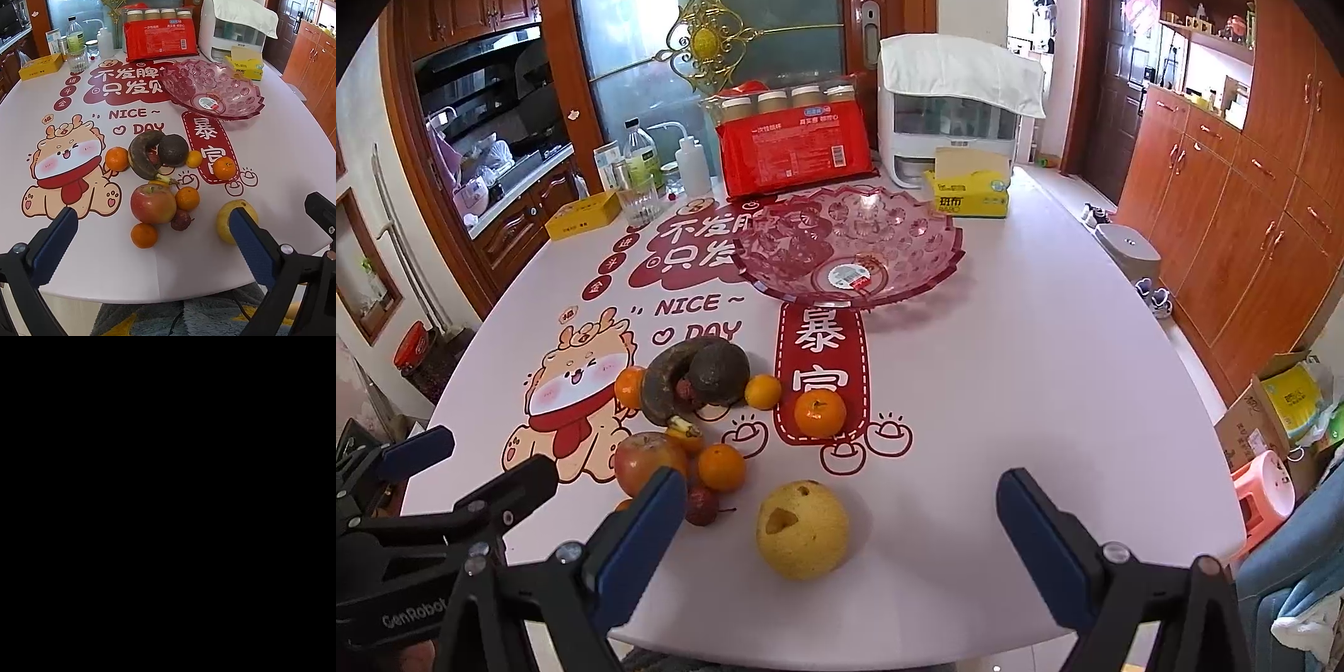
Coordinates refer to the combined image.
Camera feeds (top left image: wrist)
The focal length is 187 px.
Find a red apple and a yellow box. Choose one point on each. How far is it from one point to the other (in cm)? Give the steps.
Red apple: at (153, 203), depth ≈ 24.7 cm
Yellow box: at (41, 67), depth ≈ 58.5 cm
Difference across the image ≈ 61.1 cm
Depth difference = 58.5 − 24.7 = 33.8 cm
Total distance = √(difference across the image² + depth difference²) = √(61.1² + 33.8²) = 69.8 cm
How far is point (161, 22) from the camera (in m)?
0.544
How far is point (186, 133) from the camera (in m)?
0.412
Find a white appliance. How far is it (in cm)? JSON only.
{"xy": [236, 31], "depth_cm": 52.9}
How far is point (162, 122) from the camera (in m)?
0.432
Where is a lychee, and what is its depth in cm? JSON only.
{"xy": [180, 220], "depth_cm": 26.7}
